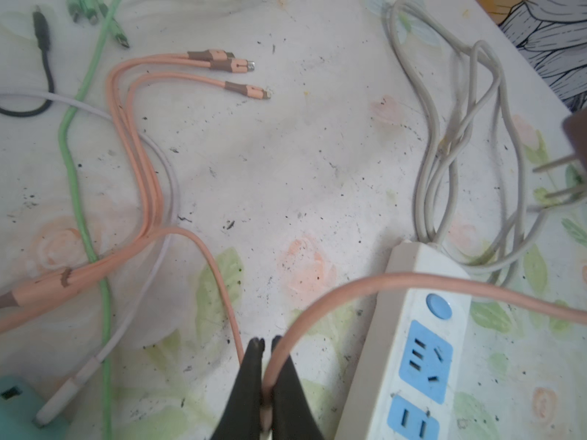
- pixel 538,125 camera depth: 34 centimetres
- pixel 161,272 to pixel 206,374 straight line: 6 centimetres
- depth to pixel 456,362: 17 centimetres
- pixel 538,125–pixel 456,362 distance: 33 centimetres
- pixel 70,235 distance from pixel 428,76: 36 centimetres
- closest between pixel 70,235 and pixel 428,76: pixel 70,235
